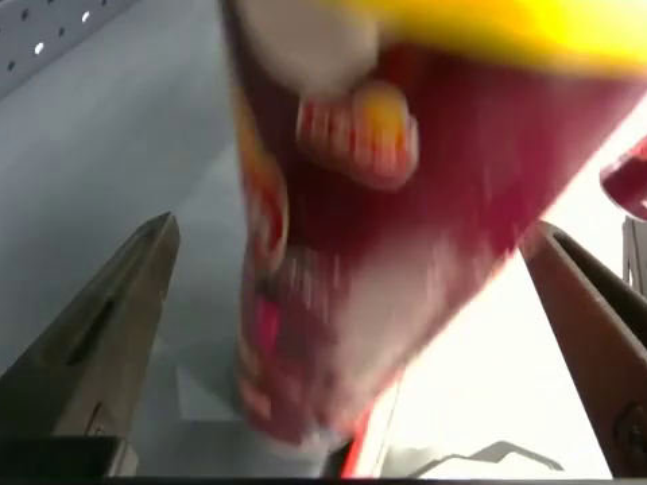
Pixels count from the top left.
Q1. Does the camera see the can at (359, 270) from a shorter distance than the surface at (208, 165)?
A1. Yes

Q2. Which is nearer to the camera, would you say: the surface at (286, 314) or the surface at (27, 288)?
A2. The surface at (286, 314)

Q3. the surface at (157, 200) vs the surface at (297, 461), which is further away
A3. The surface at (157, 200)

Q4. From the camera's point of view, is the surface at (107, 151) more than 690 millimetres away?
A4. No

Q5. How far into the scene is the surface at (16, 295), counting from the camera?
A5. 230 millimetres

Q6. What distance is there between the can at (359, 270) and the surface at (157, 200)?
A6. 220 millimetres

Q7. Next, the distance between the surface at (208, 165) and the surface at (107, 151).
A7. 69 millimetres

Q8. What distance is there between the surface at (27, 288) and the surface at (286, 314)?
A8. 193 millimetres

